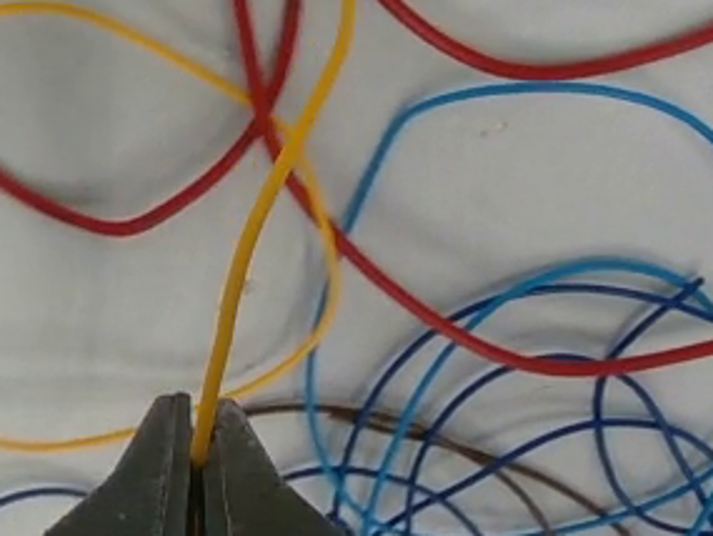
The depth of pixel (x=506, y=429) is 9.2 inches.
The distance between the lens and pixel (x=81, y=16) is 7.3 inches.
The depth at pixel (x=481, y=88) is 7.8 inches.
Measured from the camera, pixel (x=236, y=366) is 8.5 inches away.
Along the camera's viewing axis, pixel (x=684, y=106) is 8.4 inches out.
Looking through the camera, pixel (x=253, y=166) is about 7.9 inches away.
